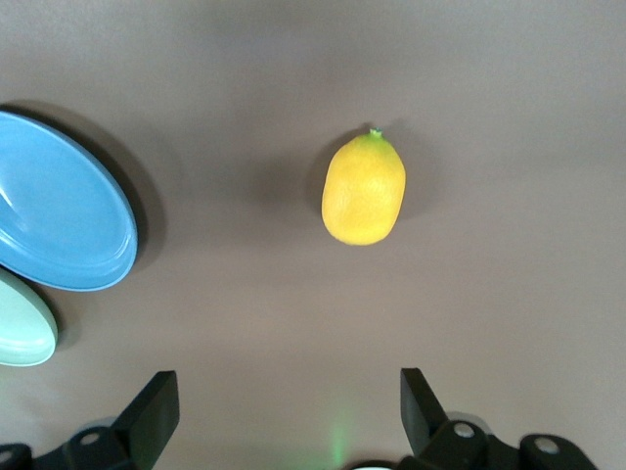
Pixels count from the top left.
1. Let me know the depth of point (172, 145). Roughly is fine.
roughly 0.33 metres
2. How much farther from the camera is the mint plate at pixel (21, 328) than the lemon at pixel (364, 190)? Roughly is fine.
roughly 0.25 metres
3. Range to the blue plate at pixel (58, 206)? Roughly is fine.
roughly 0.37 metres
